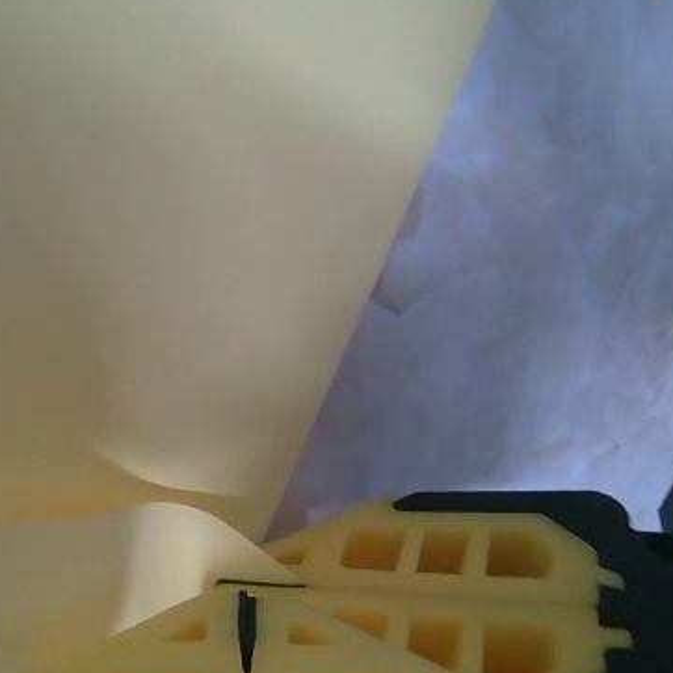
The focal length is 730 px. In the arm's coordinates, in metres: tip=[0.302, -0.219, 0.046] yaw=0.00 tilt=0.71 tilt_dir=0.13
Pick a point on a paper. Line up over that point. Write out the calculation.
Paper: at (65, 186)
Spot straight below the gripper: (121, 530)
Gap right in the image: about -0.005 m
Gap up in the image: about 0.053 m
Image right, in the arm's axes = (cos(yaw), sin(yaw)) = (cos(0.00), sin(0.00)) = (1.000, 0.000)
Image up, in the arm's axes = (-sin(yaw), cos(yaw)) = (0.000, 1.000)
Move = gap right * image right + gap up * image up = -0.005 * (1.000, 0.000) + 0.053 * (0.000, 1.000) = (-0.005, 0.053) m
Target = tip + move = (0.302, -0.219) + (-0.005, 0.053) = (0.297, -0.166) m
Length of the move = sqrt((-0.005)^2 + 0.053^2) = 0.053 m
Lined up already (within 0.02 m)? 0.053 >= 0.02, so no
